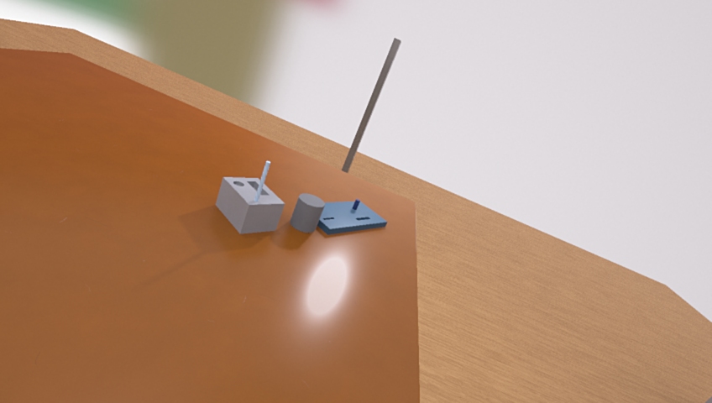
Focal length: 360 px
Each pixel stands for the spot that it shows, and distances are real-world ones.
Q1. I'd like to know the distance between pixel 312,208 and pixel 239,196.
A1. 11 cm

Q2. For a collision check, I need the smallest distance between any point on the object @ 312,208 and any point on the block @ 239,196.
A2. 4 cm

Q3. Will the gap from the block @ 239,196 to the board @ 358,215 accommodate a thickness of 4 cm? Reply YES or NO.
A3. YES

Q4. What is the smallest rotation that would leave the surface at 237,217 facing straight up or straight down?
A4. 90°

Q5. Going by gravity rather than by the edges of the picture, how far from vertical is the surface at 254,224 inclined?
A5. 0°

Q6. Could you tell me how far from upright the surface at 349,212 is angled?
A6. 89°

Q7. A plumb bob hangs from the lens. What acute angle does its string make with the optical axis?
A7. 70°

